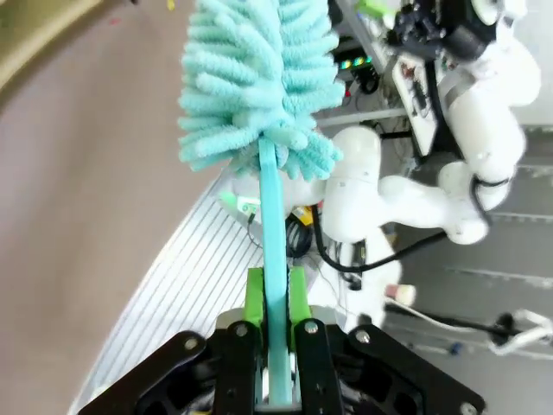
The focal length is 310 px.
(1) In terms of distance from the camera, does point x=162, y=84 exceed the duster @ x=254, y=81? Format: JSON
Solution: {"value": true}
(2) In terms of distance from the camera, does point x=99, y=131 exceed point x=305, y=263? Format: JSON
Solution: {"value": false}
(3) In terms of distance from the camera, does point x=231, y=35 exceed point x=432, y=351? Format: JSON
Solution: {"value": false}
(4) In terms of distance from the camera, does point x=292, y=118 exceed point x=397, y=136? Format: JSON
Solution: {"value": false}
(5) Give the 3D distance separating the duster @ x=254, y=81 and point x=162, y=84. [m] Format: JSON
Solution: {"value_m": 0.514}
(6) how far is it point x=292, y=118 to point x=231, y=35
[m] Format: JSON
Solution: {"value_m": 0.049}
